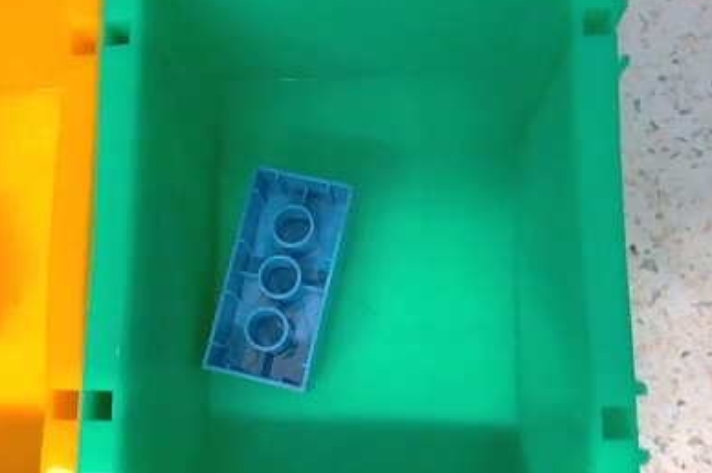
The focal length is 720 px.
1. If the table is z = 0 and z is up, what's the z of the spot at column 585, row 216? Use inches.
3.1 in.
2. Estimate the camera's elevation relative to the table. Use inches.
9.3 in.
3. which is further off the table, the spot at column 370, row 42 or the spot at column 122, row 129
The spot at column 122, row 129.
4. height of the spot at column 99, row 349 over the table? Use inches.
3.2 in.
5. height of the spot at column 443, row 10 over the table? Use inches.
1.4 in.
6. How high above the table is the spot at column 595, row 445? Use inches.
3.1 in.
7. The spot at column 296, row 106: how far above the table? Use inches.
0.0 in.
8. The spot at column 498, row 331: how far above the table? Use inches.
0.0 in.
